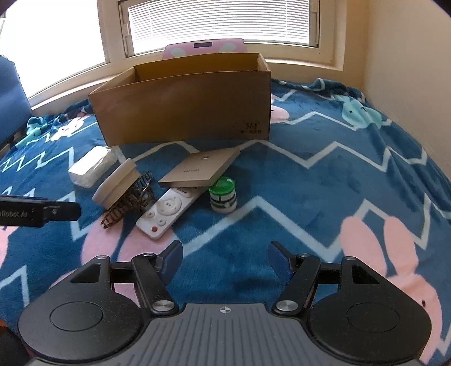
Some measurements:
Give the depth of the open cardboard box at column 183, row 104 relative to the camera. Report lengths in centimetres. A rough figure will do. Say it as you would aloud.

thirty-three centimetres

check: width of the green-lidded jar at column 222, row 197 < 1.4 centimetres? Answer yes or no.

no

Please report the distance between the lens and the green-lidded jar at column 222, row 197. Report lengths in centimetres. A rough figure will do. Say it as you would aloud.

twenty-four centimetres

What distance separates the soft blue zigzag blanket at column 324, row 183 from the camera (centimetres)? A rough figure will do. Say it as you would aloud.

twenty-eight centimetres

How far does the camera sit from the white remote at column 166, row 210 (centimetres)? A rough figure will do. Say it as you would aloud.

twenty-four centimetres

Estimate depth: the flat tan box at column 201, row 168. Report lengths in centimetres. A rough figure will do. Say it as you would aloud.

twenty-seven centimetres

